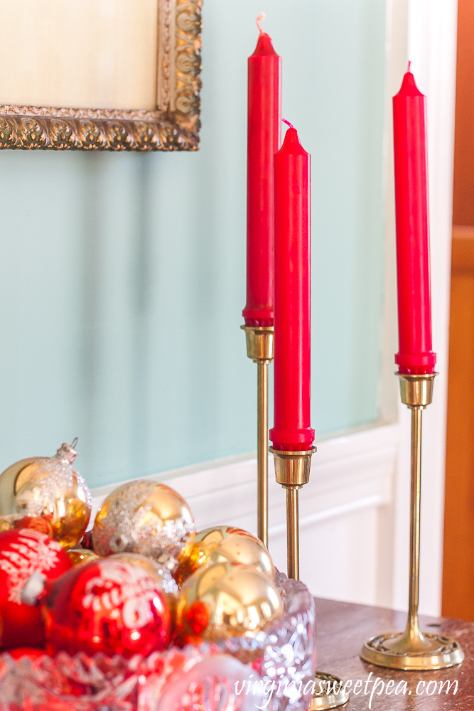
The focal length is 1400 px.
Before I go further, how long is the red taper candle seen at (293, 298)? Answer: It measures roughly 0.208 m.
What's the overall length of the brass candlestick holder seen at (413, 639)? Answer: Roughly 0.211 m at its longest.
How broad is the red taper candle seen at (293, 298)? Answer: About 0.022 m, judging by the image.
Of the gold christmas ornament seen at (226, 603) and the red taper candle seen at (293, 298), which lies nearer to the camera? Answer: The gold christmas ornament is closer.
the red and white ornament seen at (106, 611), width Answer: It measures about 0.061 m.
